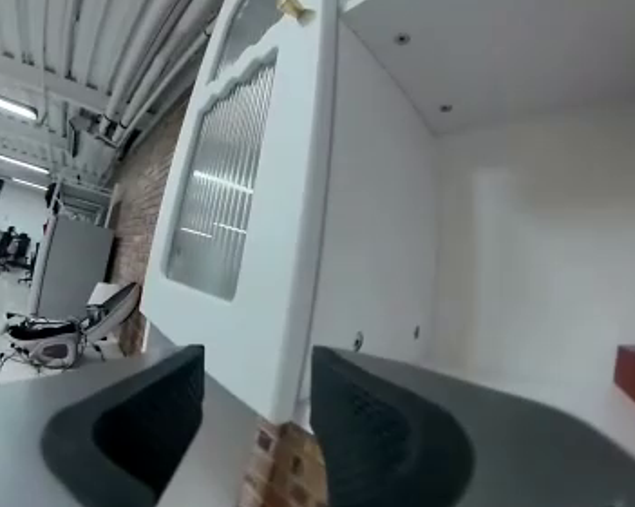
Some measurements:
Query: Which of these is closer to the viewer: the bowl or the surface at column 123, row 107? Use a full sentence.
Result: I can't answer that: there isn't a bowl in the photo.
Query: Locate a small brass knob with one point.
Result: column 295, row 9
